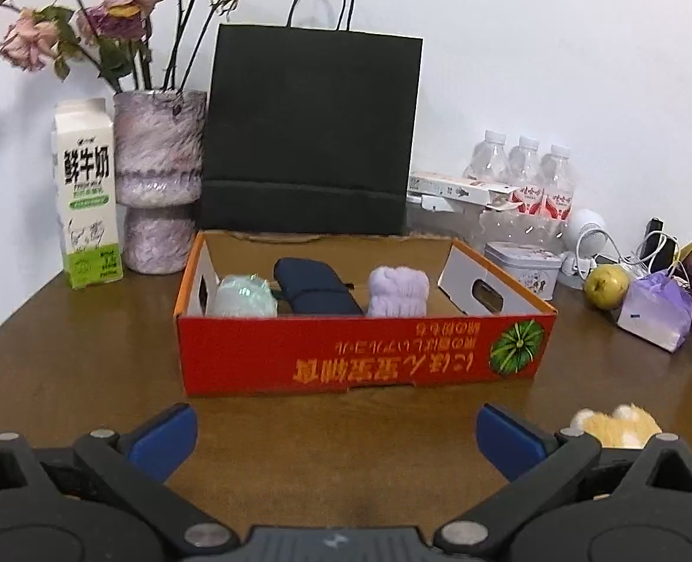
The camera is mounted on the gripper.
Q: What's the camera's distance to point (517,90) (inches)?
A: approximately 24in
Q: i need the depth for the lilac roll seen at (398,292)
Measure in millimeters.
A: approximately 386mm
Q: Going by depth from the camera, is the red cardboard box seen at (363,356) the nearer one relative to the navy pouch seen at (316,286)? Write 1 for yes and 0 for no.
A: 1
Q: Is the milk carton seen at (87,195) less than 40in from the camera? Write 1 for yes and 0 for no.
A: 1
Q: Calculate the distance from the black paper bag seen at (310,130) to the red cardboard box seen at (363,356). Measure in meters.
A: approximately 0.30m
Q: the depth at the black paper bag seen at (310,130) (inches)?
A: approximately 20in
